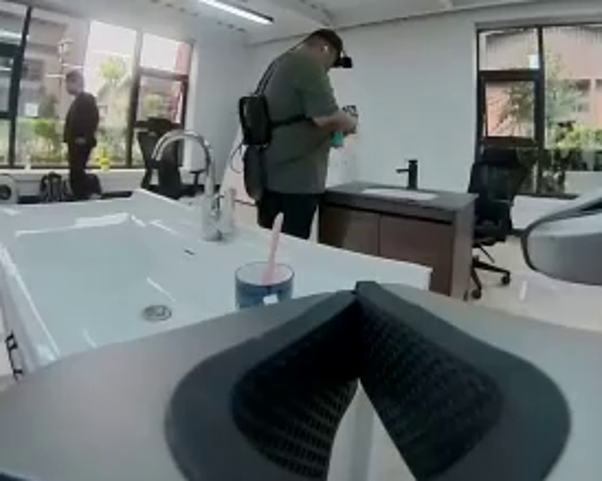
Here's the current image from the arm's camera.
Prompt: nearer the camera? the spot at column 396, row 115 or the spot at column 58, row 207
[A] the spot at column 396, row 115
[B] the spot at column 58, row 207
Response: [B]

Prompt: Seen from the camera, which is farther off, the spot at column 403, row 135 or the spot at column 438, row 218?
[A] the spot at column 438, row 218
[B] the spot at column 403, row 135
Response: [B]

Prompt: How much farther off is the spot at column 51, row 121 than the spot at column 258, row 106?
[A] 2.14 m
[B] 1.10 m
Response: [A]

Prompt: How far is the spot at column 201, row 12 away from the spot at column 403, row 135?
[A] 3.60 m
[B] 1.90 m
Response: [A]

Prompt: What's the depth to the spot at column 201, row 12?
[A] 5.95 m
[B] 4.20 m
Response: [B]

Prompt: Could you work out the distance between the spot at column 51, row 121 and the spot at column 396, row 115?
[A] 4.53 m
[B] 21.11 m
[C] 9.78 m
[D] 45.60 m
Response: [A]

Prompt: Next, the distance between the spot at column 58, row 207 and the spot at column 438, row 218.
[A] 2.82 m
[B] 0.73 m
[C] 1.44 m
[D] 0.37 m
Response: [C]

